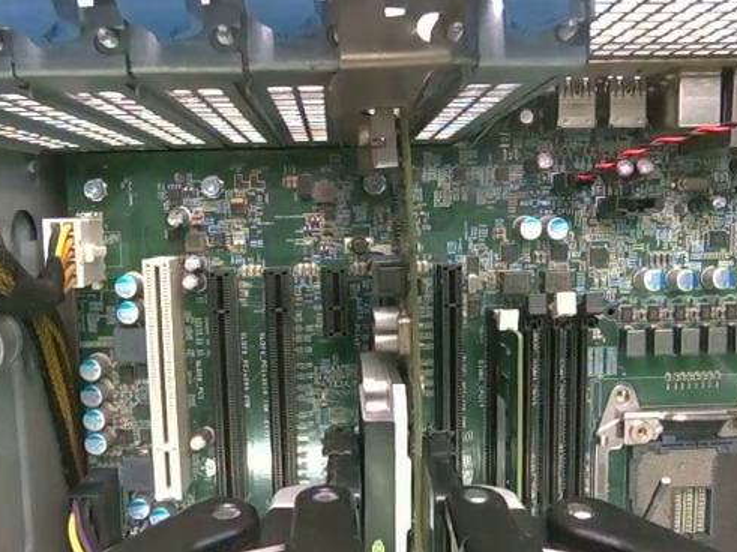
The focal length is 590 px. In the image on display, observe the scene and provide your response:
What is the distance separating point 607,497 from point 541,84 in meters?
0.172

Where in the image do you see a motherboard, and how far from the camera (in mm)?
[303, 219], 215 mm

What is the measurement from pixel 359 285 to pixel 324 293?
1.3 centimetres

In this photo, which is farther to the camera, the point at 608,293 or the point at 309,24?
the point at 608,293

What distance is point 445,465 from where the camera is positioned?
5.09 inches

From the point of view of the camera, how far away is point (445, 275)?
0.211 metres

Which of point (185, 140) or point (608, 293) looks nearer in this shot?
point (185, 140)

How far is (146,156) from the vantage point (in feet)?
0.689

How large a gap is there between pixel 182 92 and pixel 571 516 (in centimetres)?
10.8

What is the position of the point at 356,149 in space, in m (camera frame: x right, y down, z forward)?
(-0.004, -0.046, 0.213)

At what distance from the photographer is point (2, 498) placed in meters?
0.177

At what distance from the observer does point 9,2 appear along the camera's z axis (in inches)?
3.50

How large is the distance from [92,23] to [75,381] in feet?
0.484

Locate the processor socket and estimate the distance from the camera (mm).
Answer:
(694, 458), 228 mm

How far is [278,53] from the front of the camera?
0.104m

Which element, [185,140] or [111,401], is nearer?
[185,140]

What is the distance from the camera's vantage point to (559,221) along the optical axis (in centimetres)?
21.1

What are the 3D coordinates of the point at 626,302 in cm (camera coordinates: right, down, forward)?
(9.7, 1.0, 22.3)

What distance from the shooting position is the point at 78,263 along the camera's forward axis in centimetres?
19.0

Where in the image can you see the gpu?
[385,414]
